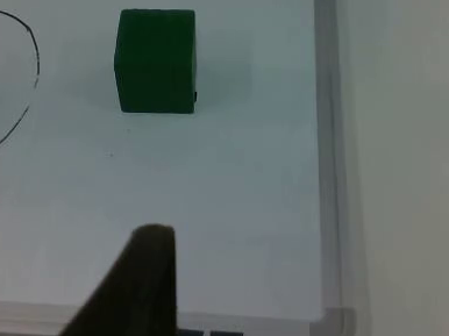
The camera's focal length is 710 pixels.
Does the width of the green cube at (x=157, y=63) exceed 2 cm? -> yes
Where along the depth axis is the whiteboard at (x=323, y=77), counting from the camera? Answer in a sentence. -> The camera is separated from the whiteboard at (x=323, y=77) by 48.5 cm.
Distance of the green cube at (x=157, y=63) relative to the whiteboard at (x=323, y=77)? Answer in a sentence. -> The whiteboard at (x=323, y=77) and the green cube at (x=157, y=63) are 12.4 cm apart.
Depth estimate for the green cube at (x=157, y=63), please. Answer in a sentence. -> The distance from the camera to the green cube at (x=157, y=63) is 42.8 cm.
